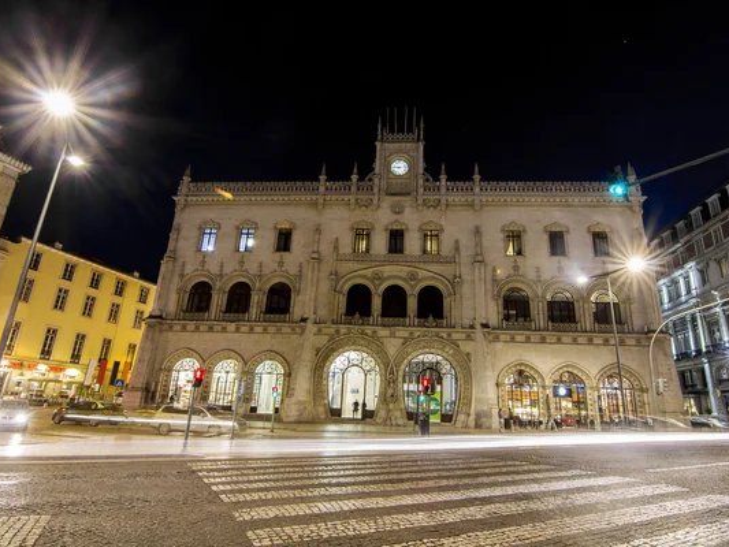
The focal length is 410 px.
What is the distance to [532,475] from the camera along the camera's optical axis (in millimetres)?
9208

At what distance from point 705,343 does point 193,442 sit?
52698mm

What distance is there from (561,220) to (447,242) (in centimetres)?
883

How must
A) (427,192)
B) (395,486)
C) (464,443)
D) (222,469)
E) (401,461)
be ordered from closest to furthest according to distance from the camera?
(395,486) < (222,469) < (401,461) < (464,443) < (427,192)

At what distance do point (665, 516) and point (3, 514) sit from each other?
897 cm

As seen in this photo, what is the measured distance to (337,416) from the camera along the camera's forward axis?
28820 millimetres

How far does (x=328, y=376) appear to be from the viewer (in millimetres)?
29196

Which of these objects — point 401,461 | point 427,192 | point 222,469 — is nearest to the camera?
point 222,469

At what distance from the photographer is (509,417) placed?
88.3 ft

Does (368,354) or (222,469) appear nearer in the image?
(222,469)

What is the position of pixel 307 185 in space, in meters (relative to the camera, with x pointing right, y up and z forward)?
(-4.65, 7.20, 33.87)

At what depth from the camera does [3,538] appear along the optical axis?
4.59m

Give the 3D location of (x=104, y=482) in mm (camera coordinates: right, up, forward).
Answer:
(-4836, -3886, 7864)

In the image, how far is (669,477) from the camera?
891 cm

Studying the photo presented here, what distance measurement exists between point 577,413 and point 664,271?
36.7 meters

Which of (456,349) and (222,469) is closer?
(222,469)

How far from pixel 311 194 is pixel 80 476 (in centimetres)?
2720

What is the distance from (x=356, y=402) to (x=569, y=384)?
14688mm

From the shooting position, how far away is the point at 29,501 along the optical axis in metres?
6.28

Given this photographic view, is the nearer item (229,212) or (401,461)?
(401,461)

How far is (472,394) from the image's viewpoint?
2745 centimetres

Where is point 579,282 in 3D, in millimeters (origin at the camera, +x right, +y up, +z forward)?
(15194, -618, 28821)

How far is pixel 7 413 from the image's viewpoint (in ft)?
61.2
